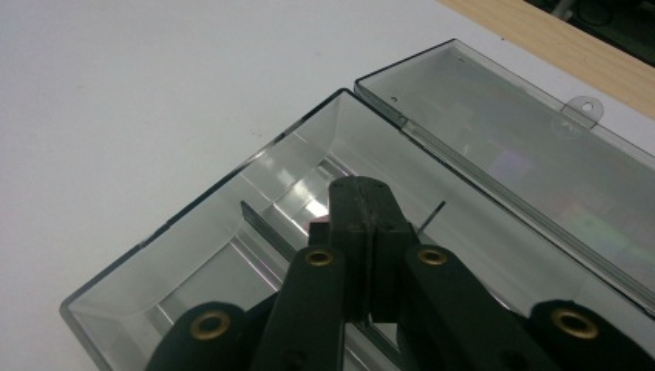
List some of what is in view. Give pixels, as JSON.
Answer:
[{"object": "clear compartment box", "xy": [192, 255]}]

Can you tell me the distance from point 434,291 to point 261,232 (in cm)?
9.6

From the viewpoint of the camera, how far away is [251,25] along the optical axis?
0.732 ft

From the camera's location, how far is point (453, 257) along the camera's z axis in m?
0.071

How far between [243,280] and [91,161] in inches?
3.89

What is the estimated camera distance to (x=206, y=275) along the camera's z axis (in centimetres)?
14.1

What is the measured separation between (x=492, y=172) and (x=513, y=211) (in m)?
0.067

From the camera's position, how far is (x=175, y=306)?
13.5 cm

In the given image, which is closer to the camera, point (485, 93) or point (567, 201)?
point (567, 201)

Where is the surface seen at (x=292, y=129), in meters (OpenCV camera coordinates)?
(-0.013, -0.022, 0.129)

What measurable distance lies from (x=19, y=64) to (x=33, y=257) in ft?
0.402

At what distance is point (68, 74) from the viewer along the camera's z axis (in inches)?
7.47

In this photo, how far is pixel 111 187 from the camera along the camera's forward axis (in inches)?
6.25

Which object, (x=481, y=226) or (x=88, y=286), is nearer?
(x=88, y=286)

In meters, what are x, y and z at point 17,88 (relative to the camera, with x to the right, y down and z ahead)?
(-0.169, -0.052, 0.182)

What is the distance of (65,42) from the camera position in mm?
202

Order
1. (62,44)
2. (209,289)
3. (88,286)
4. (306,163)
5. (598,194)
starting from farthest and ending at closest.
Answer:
1. (62,44)
2. (598,194)
3. (306,163)
4. (209,289)
5. (88,286)

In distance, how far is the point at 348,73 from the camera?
8.21 inches
